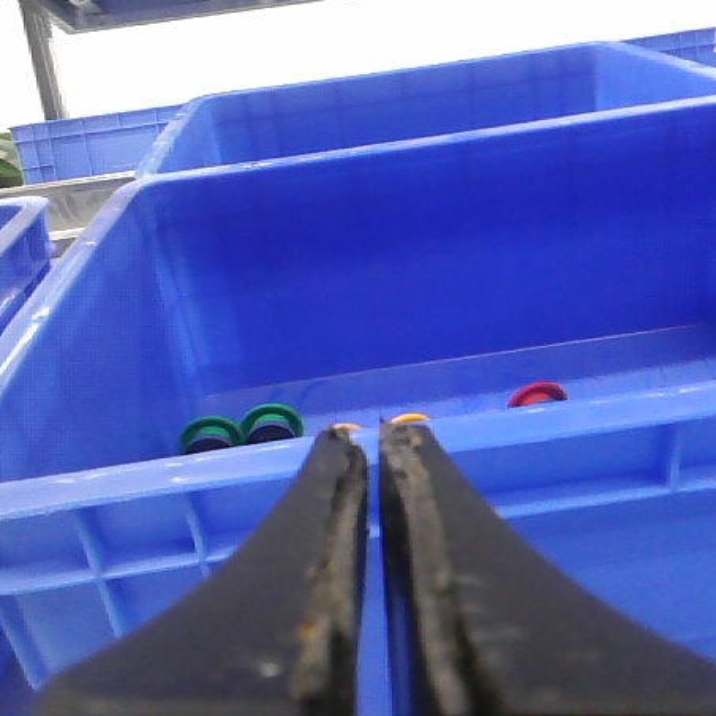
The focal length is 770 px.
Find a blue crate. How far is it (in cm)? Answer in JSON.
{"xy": [541, 84], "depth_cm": 80.2}
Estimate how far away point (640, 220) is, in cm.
51.9
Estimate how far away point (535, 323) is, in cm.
54.5
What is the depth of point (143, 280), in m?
0.452
